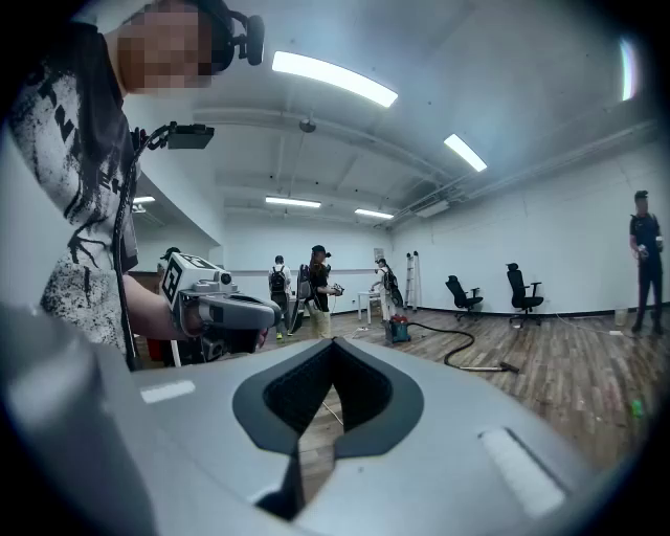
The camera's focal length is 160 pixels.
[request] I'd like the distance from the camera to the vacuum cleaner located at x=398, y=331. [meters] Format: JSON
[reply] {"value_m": 2.46}
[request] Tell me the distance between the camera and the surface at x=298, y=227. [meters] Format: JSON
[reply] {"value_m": 4.54}
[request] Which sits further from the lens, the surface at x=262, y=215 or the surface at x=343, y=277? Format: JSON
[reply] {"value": "surface at x=343, y=277"}
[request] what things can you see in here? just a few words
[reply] people, office chairs, a ladder, a vacuum cleaner, ceiling lights
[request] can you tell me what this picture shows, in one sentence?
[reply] a fisheye view over a gray gripper shows a big white room with a wood-look floor, where several people are standing around, some wearing gear like backpacks or headsets.
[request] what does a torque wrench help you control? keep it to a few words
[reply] how tightly a bolt is fastened
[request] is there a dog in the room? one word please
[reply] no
